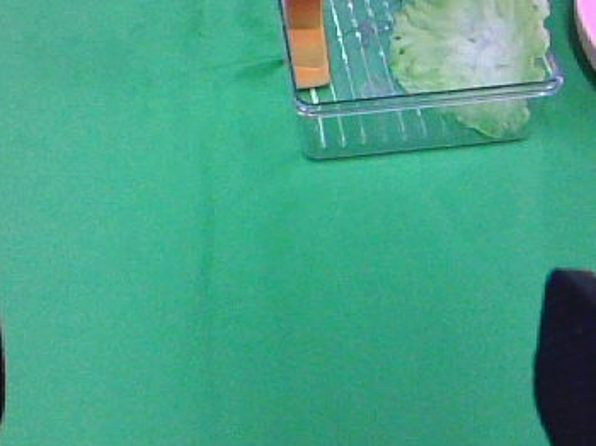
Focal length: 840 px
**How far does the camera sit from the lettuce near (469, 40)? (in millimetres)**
480 millimetres

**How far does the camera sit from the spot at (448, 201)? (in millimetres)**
429 millimetres

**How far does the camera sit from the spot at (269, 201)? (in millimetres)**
427 millimetres

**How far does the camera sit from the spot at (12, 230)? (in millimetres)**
417 millimetres

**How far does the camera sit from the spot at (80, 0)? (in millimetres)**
507 millimetres

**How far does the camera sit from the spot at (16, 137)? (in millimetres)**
449 millimetres

